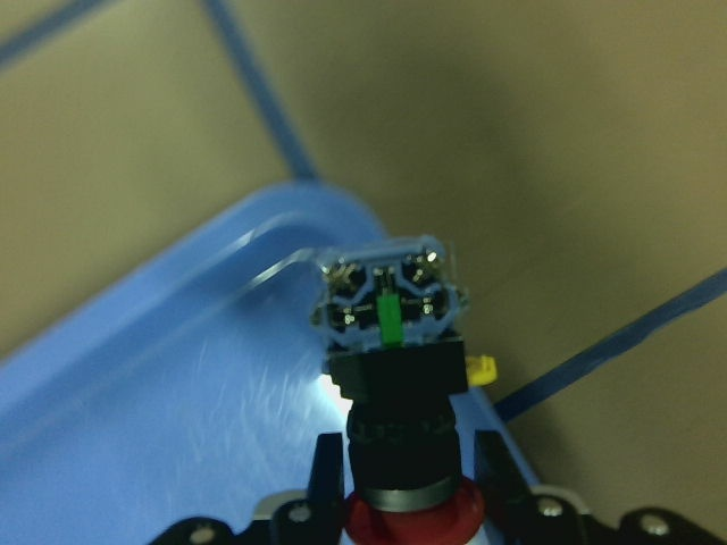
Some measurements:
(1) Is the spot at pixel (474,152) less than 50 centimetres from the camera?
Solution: yes
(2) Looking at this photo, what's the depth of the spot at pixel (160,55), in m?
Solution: 0.227 metres
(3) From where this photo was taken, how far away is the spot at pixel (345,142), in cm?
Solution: 22.8 centimetres
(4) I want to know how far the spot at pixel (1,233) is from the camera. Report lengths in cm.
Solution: 23.0 centimetres
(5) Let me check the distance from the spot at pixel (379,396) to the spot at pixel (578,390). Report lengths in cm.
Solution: 14.5 centimetres
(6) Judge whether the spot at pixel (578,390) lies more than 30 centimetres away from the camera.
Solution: no
